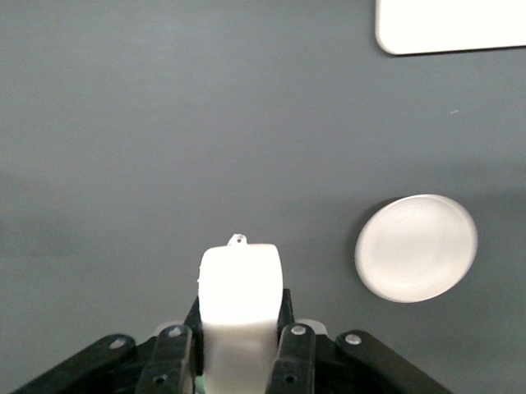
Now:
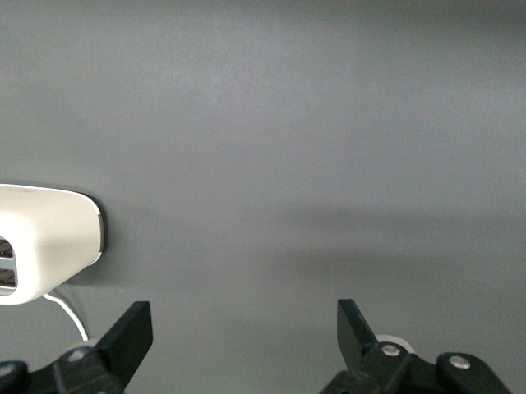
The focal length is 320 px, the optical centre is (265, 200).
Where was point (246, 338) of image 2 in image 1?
[127, 293]
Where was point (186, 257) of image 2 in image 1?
[50, 218]
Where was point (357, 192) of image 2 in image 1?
[203, 133]
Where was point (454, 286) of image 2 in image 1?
[315, 219]
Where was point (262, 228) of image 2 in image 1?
[118, 180]
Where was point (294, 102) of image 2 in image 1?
[123, 45]
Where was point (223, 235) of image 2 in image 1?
[81, 192]
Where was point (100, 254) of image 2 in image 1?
out of view
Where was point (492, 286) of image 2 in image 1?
[352, 214]
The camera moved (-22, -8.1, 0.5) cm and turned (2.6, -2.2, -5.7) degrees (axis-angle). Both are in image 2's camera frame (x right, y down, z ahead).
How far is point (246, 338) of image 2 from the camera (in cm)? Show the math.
In image 1: (127, 293)
Lens distortion: small
With the camera's turn undone = (127, 293) rotated by (-2.6, 2.2, 5.7) degrees = (130, 294)
Shift in x = 130 - 246 = -116 px
Pixels from centre = 130 - 265 = -135 px
Depth = (focal length × move right - pixels from centre × move ahead) / shift = (320 × (-22) - (-135) × 0.5) / (-116) = (-7040 - (-67.5)) / (-116) = -6972.5 / (-116) = 60.1 cm
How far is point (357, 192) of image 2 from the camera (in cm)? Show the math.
In image 1: (203, 133)
Lens distortion: small
With the camera's turn undone = (203, 133) rotated by (-2.6, 2.2, 5.7) degrees = (222, 143)
Shift in x = 222 - 357 = -135 px
Pixels from centre = 222 - 265 = -43 px
Depth = (focal length × move right - pixels from centre × move ahead) / shift = (320 × (-22) - (-43) × 0.5) / (-135) = (-7040 - (-21.5)) / (-135) = -7018.5 / (-135) = 52.0 cm
